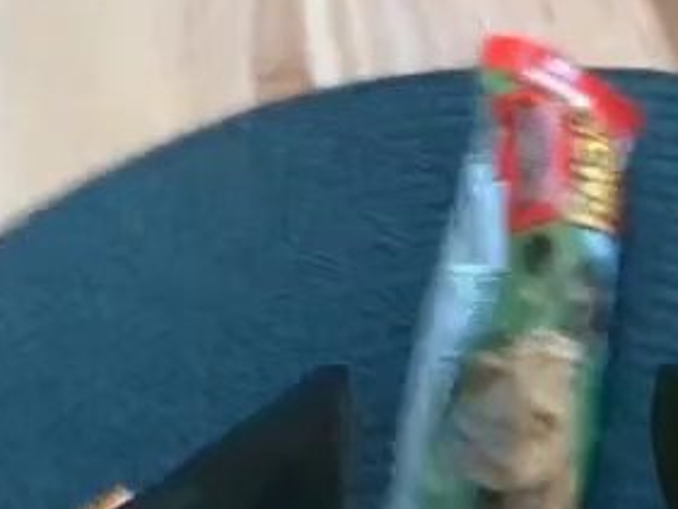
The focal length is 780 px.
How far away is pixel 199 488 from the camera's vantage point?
0.07m

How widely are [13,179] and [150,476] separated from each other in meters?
0.10

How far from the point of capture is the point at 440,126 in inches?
7.32

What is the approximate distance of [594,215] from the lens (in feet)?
0.46

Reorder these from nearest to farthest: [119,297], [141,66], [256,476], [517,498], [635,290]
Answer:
[256,476], [517,498], [635,290], [119,297], [141,66]

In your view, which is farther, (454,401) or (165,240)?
(165,240)

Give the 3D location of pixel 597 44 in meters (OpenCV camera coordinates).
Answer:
(0.064, -0.052, 0.187)

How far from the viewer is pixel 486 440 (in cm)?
12.7

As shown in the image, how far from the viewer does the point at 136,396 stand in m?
0.17

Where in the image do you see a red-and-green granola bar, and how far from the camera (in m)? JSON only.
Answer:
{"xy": [505, 367], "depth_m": 0.131}

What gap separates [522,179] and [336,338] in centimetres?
5.3

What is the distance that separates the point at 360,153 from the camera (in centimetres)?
18.9

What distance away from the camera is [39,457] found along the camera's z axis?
0.17 meters

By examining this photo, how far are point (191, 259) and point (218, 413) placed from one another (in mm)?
39

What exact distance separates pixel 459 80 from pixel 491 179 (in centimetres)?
4.9

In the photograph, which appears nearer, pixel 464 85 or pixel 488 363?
pixel 488 363

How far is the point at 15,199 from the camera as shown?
0.21 m

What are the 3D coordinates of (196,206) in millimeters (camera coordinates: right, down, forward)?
(-34, -12, 194)
